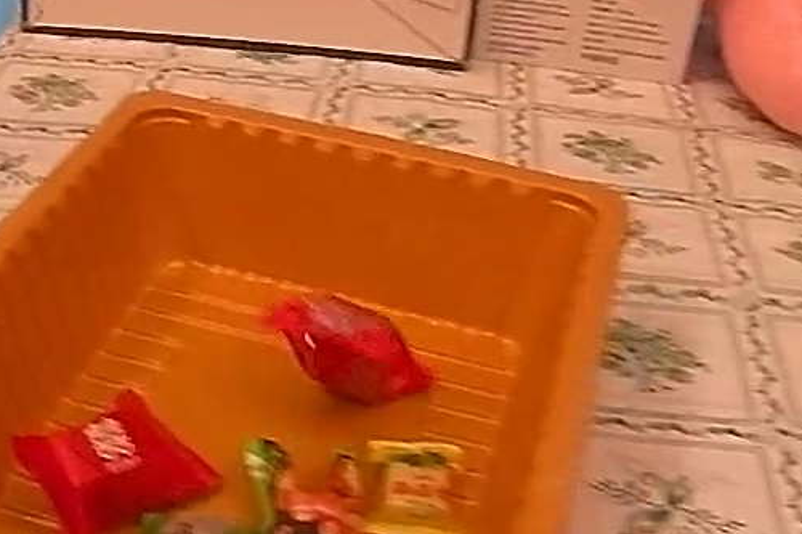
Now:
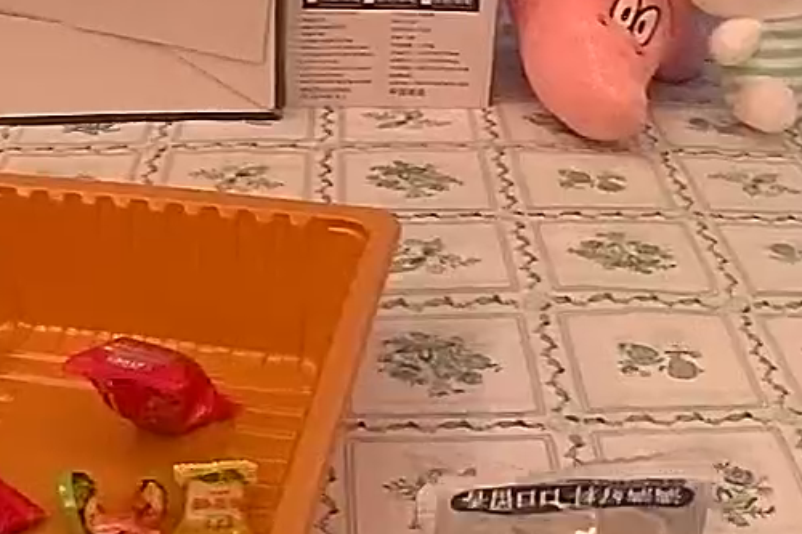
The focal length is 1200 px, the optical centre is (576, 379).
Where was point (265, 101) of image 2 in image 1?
[454, 51]
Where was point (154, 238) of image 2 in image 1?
[358, 187]
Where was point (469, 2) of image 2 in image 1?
out of view
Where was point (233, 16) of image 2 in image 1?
out of view
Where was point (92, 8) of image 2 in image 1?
out of view
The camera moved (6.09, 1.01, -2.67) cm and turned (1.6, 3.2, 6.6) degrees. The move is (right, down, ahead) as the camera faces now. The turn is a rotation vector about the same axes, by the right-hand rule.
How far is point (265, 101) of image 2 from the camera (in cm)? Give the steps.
Same point in image 1: (454, 51)
Lens distortion: too large to triangulate
Depth ≈ 70.1 cm
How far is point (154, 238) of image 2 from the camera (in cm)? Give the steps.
Same point in image 1: (358, 187)
Lens distortion: too large to triangulate
Depth ≈ 49.3 cm
